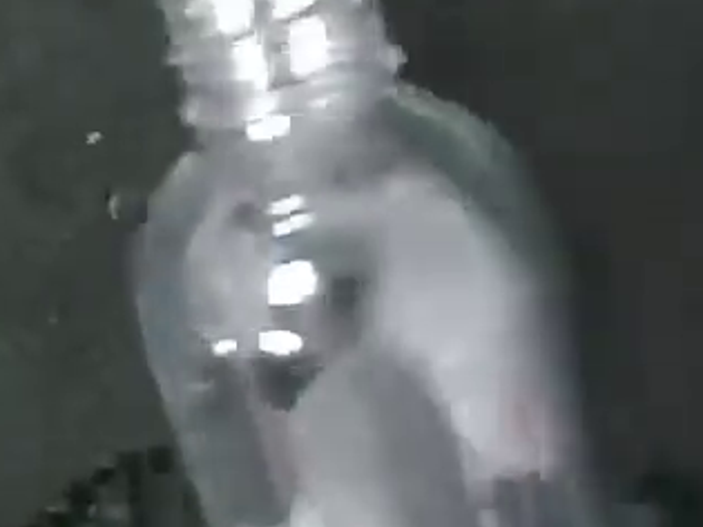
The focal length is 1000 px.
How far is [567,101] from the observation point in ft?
0.38

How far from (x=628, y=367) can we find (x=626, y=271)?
1.3 cm

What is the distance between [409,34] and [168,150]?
0.098 feet

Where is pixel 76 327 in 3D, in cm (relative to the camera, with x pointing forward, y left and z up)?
(12.3, 3.4, -0.8)

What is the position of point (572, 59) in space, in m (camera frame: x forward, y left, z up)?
(0.114, -0.024, 0.022)

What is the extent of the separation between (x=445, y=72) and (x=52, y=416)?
0.212 feet

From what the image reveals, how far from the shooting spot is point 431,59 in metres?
0.11

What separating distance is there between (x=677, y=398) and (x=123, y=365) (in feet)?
0.23

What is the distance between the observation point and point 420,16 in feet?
0.37

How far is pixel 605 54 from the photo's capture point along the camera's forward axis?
11.4 cm

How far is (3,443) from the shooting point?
128mm

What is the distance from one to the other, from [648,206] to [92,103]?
0.07 meters

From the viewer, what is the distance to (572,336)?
0.12 metres

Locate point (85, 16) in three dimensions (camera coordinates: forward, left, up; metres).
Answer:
(0.112, 0.029, 0.027)

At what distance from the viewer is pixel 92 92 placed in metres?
0.11

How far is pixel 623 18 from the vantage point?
113mm

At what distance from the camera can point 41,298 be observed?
122mm

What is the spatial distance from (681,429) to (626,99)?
43mm
